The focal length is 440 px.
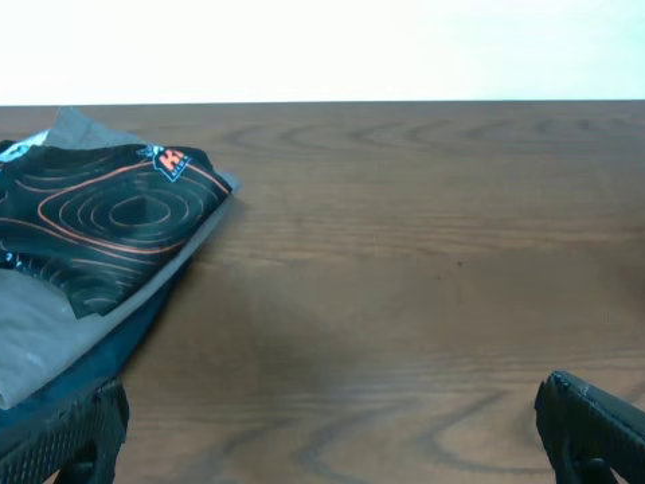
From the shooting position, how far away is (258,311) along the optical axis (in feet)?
1.575

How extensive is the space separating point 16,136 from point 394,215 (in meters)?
0.562

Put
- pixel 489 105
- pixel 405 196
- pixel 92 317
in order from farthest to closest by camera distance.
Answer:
pixel 489 105, pixel 405 196, pixel 92 317

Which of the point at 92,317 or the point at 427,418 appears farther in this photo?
the point at 427,418

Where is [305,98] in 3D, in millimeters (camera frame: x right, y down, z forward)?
(-28, -243, 743)

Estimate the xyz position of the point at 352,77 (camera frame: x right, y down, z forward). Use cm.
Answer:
(5.1, -27.3, 72.2)

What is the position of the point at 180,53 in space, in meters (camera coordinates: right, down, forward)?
(-0.215, -0.286, 0.664)

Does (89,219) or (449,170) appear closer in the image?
(89,219)

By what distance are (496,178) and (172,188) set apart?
46.9 cm

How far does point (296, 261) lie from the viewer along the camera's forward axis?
52.7cm

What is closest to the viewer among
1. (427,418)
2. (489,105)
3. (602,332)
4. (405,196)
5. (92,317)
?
(92,317)

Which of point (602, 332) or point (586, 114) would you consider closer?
point (602, 332)

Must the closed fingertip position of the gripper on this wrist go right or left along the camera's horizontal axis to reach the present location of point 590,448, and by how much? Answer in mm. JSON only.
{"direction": "right", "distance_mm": 46}

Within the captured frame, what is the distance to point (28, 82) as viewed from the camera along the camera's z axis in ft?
2.214

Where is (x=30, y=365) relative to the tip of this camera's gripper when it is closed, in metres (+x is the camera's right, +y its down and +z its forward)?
(-0.210, 0.054, 0.219)

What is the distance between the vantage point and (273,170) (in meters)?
0.630

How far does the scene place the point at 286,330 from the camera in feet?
1.534

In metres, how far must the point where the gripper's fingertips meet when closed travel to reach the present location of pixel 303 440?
0.336

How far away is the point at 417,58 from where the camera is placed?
0.709 meters

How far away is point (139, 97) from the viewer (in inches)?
28.00

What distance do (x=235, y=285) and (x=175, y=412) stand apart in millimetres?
148

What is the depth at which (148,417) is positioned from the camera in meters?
0.402

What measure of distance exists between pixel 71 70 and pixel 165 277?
457 mm

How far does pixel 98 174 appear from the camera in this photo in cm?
40.7

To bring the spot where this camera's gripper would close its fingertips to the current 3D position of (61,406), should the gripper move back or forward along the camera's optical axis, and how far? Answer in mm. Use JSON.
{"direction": "back", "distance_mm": 20}

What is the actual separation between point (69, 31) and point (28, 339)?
19.80 inches

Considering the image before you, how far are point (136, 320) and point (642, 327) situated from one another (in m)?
0.554
